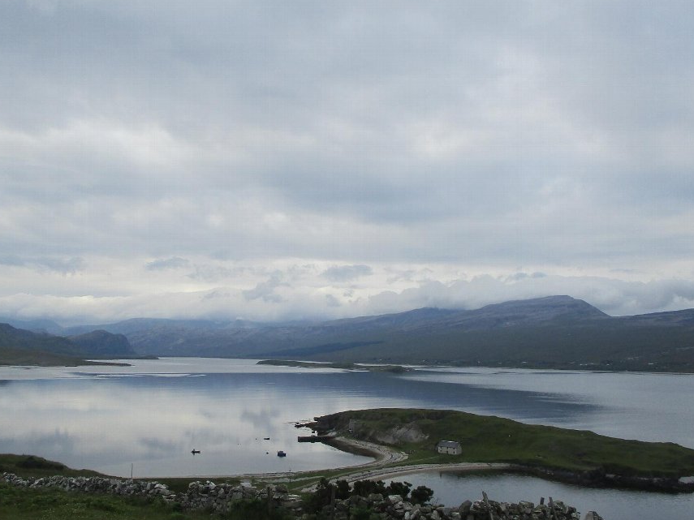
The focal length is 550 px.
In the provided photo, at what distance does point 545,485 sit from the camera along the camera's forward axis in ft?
261

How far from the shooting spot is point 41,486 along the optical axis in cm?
4057

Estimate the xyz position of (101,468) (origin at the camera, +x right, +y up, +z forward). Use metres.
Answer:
(-35.59, -30.49, 75.56)

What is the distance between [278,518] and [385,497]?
18.8 ft

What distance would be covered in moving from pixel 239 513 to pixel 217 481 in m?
34.6

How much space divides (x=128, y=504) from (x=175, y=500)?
10.4 feet

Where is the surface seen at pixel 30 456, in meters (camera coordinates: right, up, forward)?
(-40.77, -25.59, 66.65)

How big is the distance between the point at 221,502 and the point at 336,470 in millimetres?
49415

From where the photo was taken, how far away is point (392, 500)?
28.2 metres

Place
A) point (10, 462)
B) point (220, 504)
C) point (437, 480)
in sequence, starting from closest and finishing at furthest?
point (220, 504), point (10, 462), point (437, 480)

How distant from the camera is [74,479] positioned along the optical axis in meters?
41.3

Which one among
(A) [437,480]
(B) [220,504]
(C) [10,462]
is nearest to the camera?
(B) [220,504]

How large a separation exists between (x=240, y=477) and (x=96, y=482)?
32.9 metres

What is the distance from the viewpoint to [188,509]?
3154cm

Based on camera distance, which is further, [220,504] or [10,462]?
[10,462]

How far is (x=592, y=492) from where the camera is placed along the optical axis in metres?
78.3

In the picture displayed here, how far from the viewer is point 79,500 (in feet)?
110

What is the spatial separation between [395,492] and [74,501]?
68.7 feet

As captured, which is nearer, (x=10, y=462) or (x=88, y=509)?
(x=88, y=509)

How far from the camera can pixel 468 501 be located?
88.3 feet

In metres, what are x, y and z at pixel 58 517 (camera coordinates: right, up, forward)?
(-15.67, -14.12, 28.07)

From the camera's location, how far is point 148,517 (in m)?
28.7

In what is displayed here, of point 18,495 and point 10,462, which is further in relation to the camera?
point 10,462
